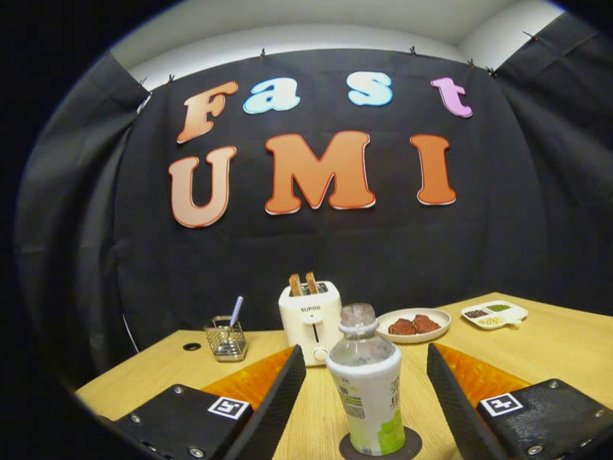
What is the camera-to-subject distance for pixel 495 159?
27.09 inches

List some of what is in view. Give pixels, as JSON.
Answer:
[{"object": "juice bottle", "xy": [367, 397]}, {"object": "coaster", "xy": [405, 452]}]

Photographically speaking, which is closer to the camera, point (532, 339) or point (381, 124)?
point (532, 339)

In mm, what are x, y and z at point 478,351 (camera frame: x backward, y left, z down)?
(-287, -279, 240)

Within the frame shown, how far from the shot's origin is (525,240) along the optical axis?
2.090 ft

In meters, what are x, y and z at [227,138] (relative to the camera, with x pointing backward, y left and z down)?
(-0.743, 0.283, -0.346)

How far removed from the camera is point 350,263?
2.183 ft

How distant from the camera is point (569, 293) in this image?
49.4 cm

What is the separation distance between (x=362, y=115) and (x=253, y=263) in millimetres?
631

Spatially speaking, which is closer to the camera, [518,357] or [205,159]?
[518,357]

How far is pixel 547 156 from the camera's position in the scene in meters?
0.600

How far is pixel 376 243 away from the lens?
666 millimetres

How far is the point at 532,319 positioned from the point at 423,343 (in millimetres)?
264

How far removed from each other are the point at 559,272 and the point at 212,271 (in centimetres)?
127.8

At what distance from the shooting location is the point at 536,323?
29.1cm

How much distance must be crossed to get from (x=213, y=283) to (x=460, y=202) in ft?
2.748

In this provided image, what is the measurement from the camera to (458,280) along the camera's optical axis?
648 millimetres

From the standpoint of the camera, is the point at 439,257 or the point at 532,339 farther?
the point at 439,257
